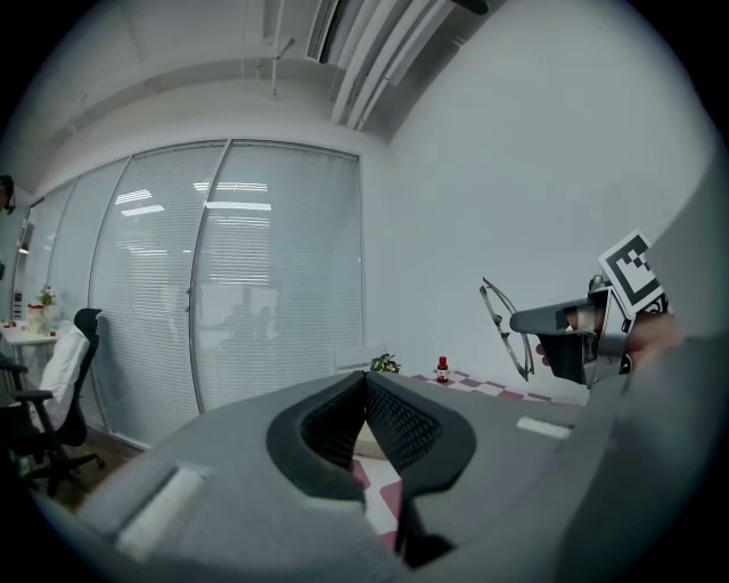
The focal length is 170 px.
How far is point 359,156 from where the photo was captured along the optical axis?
4.135ft

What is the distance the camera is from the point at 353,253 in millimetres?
1158

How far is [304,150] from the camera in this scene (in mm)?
1113

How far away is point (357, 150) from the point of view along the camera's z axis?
125.8 cm

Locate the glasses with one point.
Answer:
(506,330)

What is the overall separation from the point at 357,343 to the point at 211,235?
3.805ft

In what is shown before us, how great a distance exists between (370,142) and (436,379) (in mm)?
1911

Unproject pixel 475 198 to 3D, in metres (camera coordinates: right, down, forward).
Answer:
(0.514, -0.425, 0.659)

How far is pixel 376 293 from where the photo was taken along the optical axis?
1158 mm

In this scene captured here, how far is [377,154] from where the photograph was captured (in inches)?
52.51

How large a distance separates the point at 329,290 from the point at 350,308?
17.2 cm

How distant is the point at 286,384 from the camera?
2.927 ft

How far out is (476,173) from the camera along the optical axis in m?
0.633

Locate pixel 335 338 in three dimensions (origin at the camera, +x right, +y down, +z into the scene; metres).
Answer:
(-0.180, 0.303, 1.042)

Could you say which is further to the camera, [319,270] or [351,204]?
[351,204]

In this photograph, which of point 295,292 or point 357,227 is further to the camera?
point 357,227

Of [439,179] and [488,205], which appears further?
[439,179]

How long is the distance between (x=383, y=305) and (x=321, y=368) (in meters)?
0.570
